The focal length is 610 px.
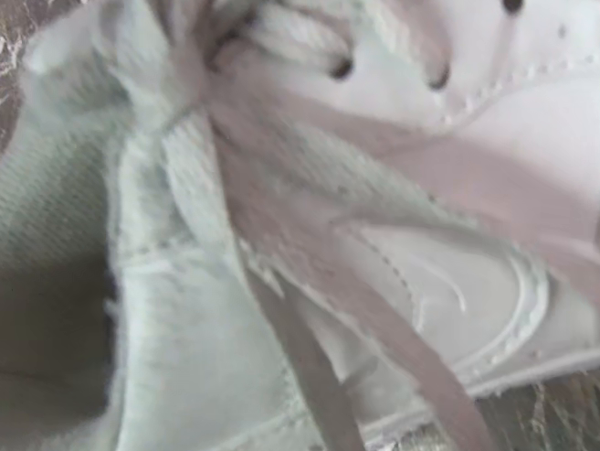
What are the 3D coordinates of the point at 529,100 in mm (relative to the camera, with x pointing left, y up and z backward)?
(-34, 17, -85)

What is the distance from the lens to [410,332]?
9.6 centimetres

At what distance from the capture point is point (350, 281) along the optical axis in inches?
3.69

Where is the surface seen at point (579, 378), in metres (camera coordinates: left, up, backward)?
(-0.068, -0.035, -0.138)

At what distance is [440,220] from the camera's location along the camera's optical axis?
8.9 cm

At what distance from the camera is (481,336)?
10.0cm

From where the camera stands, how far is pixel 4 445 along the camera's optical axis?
0.430 feet

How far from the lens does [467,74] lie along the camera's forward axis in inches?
3.38

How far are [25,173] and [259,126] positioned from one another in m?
0.052

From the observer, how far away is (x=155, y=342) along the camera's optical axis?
99mm

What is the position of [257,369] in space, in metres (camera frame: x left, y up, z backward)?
(0.006, -0.022, -0.103)

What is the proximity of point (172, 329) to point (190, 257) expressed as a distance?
1.2 centimetres

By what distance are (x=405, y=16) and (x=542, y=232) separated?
0.121ft

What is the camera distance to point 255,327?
0.098 meters

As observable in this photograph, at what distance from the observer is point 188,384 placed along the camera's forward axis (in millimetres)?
103

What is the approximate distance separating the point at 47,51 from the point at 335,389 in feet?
0.211

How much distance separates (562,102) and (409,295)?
0.036m

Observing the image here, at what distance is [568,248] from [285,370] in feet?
0.161
